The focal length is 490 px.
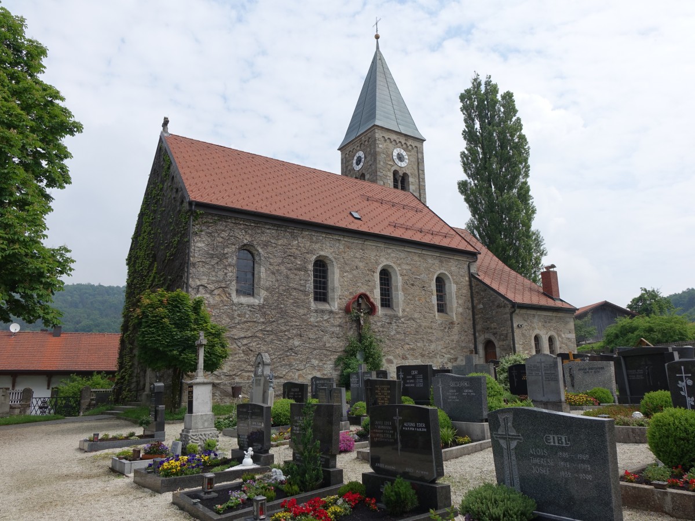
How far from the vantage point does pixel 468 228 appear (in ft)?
104

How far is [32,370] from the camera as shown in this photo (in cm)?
2814

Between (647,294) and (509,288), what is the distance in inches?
874

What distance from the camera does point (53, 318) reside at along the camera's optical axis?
46.2 feet

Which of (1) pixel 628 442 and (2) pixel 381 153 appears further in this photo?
(2) pixel 381 153

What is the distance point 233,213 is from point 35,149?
618cm

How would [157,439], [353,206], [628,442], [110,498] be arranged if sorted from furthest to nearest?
[353,206], [157,439], [628,442], [110,498]

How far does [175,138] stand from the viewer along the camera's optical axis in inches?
815

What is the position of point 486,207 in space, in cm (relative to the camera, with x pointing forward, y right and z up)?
(3045, 873, 332)

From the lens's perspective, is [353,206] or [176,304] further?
[353,206]

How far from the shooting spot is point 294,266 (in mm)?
18531

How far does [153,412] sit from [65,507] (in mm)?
7203

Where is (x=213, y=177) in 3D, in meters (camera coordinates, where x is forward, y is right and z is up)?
(18.94, -5.23, 3.24)

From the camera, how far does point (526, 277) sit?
29.5m

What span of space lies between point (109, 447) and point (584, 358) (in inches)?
643

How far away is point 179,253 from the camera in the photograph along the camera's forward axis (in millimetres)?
17094

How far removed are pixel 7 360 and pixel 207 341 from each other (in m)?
21.3

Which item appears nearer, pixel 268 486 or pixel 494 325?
pixel 268 486

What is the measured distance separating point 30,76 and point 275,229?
915 centimetres

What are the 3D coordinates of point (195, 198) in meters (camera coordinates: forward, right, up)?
(16.73, -5.24, 2.12)

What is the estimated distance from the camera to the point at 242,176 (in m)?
20.0

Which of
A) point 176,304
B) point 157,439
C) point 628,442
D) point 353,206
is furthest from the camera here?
point 353,206

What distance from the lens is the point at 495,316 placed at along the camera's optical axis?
23.0 metres
